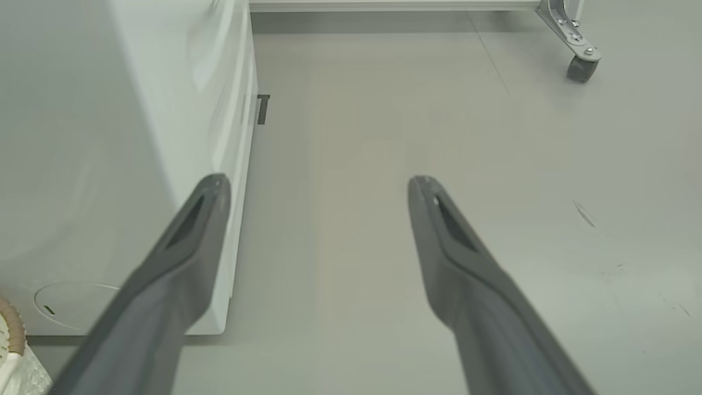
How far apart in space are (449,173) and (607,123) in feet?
0.976

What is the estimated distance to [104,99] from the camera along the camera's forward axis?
0.744 feet

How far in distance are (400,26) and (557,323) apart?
644 mm

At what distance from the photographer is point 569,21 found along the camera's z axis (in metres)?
0.870

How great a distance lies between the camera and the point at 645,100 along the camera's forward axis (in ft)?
2.651

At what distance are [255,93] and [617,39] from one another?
742 millimetres

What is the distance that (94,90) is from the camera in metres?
0.221

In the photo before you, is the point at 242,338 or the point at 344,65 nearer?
the point at 242,338

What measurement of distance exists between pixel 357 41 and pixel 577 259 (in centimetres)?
54.8

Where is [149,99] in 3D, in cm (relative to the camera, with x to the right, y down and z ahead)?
(-11.1, -5.3, 23.7)

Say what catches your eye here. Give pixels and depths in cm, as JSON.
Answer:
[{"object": "washing machine", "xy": [80, 45], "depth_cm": 20.1}, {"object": "caster", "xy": [582, 70], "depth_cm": 82.3}]

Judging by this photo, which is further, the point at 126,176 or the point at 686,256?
the point at 686,256

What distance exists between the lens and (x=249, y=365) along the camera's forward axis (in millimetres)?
472

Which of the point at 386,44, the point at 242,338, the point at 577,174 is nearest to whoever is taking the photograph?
the point at 242,338

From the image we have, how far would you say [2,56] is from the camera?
200 mm

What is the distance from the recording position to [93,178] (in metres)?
0.271

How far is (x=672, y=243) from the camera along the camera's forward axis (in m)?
0.614

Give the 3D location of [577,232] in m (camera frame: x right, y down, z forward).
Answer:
(0.283, 0.042, 0.617)
